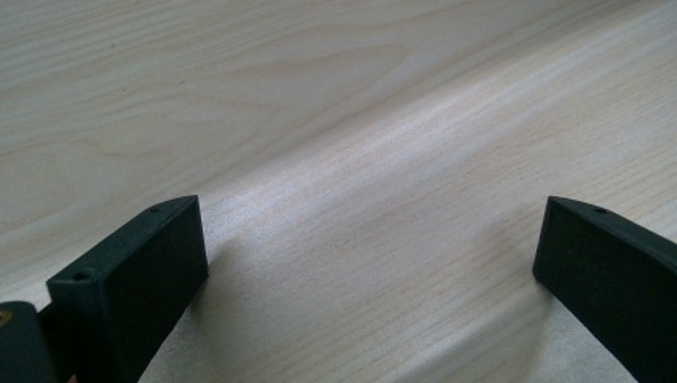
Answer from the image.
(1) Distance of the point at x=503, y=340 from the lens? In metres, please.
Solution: approximately 0.125m
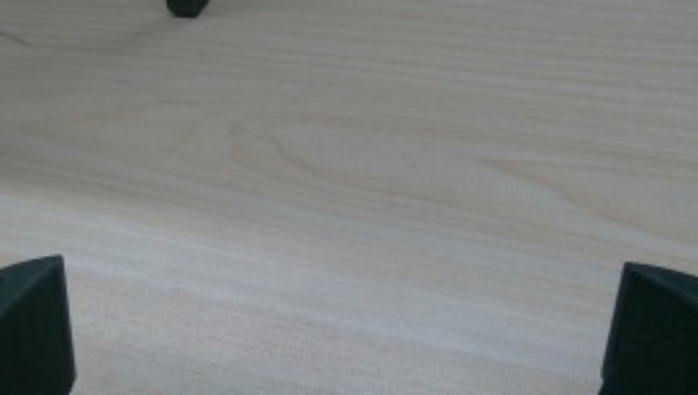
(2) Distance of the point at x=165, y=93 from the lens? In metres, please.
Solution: approximately 0.256m
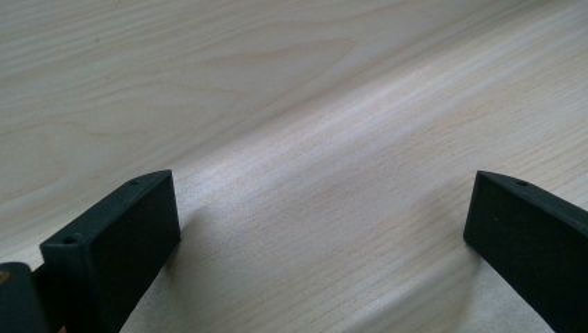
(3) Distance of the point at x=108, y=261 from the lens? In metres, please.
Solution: approximately 0.065m
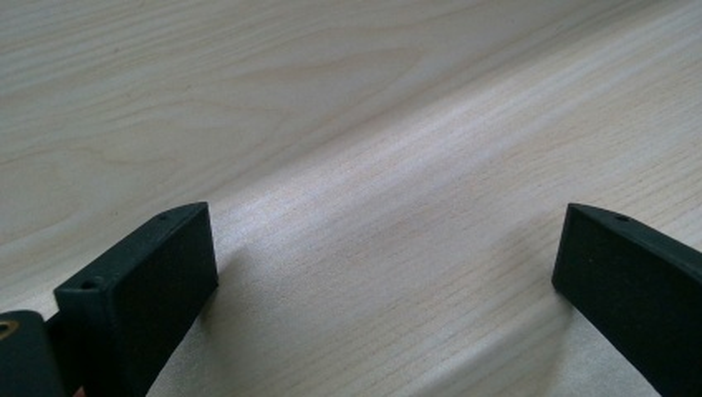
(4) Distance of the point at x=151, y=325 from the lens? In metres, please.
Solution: approximately 0.072m
